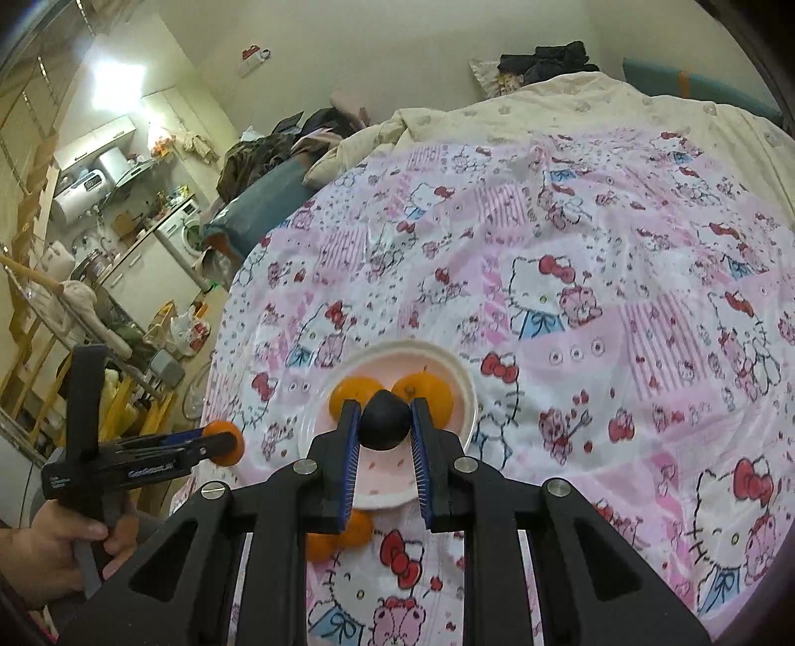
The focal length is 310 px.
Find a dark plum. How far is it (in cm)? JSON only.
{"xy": [384, 426], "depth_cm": 11.2}
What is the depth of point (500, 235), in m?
0.43
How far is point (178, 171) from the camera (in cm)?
219.8
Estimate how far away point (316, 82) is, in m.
1.13
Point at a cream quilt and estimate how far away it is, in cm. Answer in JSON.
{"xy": [572, 107], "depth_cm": 67.4}
